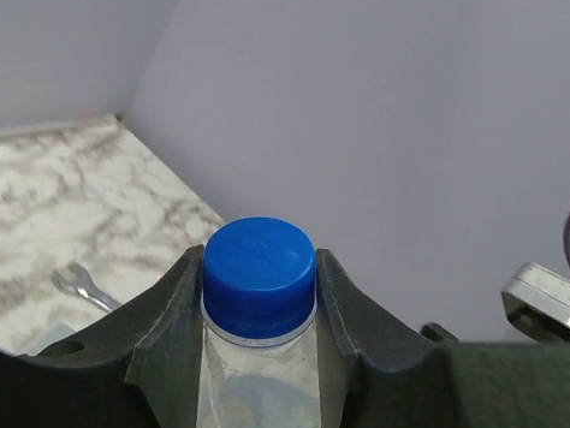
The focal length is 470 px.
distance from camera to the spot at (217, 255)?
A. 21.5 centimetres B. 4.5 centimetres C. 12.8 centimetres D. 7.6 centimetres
C.

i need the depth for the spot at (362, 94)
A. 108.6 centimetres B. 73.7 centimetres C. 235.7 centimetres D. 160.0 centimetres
B.

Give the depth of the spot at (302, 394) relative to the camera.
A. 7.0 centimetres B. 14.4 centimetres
B.

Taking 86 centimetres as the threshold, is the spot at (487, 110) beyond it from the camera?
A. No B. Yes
A.

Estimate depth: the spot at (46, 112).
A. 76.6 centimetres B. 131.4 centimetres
A.

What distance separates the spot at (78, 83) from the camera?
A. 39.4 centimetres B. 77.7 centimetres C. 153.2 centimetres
B.

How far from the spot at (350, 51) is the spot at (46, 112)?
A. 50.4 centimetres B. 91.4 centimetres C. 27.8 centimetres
A.

